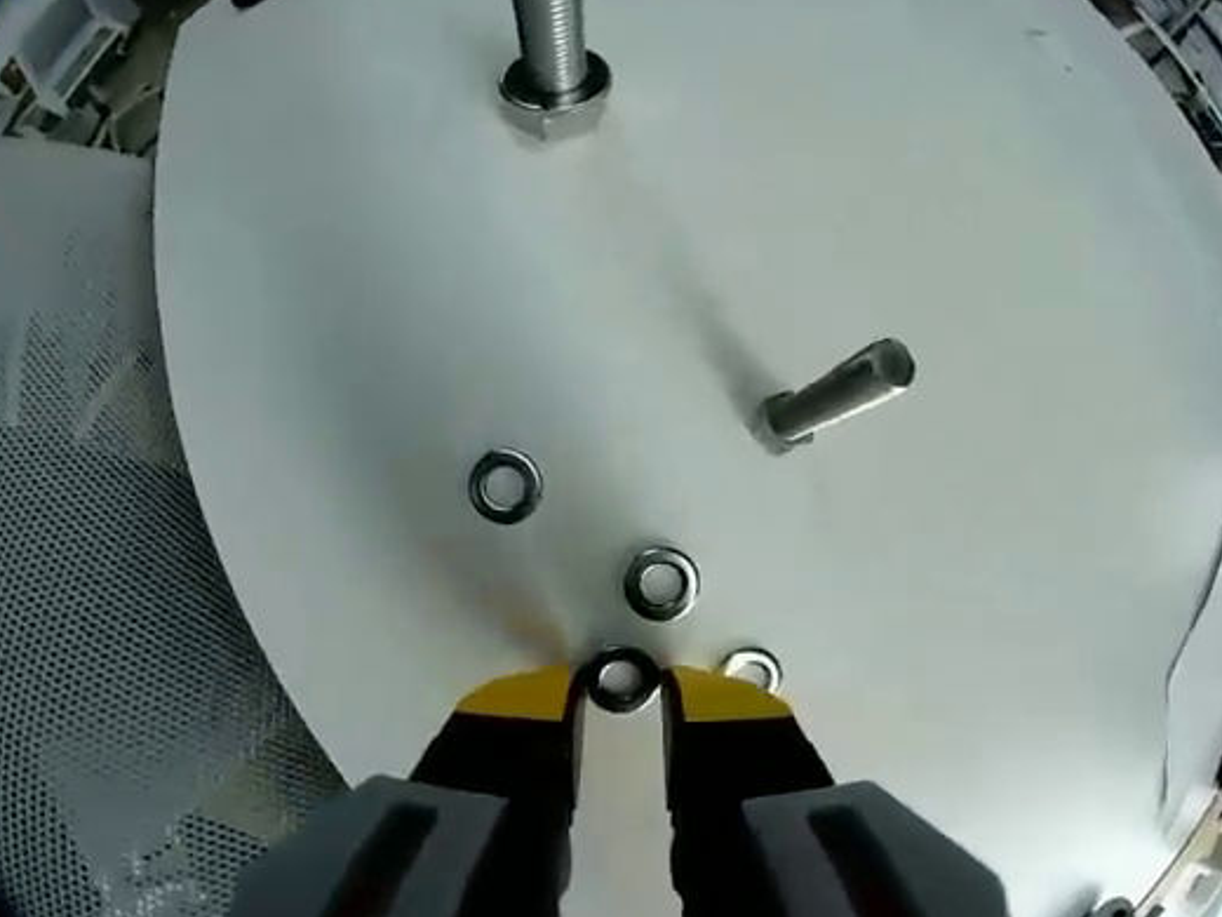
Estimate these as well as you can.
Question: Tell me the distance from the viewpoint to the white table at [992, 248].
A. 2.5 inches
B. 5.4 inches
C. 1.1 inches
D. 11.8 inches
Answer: B

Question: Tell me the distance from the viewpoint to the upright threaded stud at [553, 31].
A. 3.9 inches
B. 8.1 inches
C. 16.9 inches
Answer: A

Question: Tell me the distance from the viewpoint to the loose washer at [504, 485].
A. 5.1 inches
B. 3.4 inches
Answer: A

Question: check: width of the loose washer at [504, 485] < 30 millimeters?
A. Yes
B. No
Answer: A

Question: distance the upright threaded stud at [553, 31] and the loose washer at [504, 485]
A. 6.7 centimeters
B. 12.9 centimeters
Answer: B

